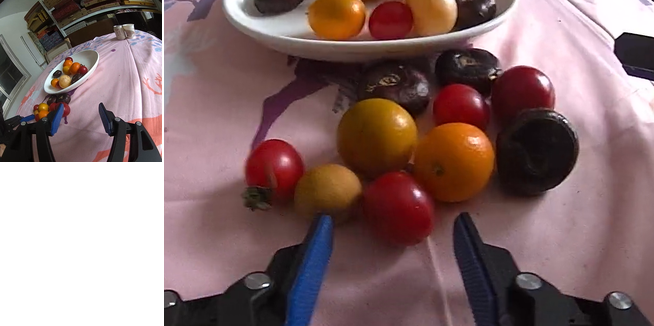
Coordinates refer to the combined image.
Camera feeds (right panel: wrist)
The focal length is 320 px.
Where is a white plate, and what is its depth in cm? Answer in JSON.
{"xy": [493, 22], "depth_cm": 19.2}
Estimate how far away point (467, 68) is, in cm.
18.5
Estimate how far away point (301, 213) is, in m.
0.13
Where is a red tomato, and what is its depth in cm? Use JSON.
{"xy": [398, 208], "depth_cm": 11.8}
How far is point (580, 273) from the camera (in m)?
0.12
